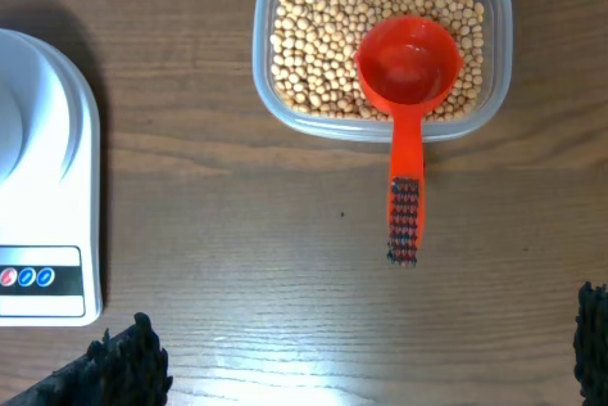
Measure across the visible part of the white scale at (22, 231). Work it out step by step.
Physical size: about 21.5 cm
Opposite edges: (24, 35), (24, 325)
Size in the image = 325 - 35 = 290 px
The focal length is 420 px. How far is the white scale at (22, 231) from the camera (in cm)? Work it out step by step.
Distance from the camera = focal length * physical size / size in the image = 420 * 21.5 / 290 = 31.1 cm
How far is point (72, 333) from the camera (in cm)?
32.6
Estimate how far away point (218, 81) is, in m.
0.329
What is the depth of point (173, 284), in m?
0.326
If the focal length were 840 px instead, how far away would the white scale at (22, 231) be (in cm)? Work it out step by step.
Distance from the camera = focal length * physical size / size in the image = 840 * 21.5 / 290 = 62.3 cm
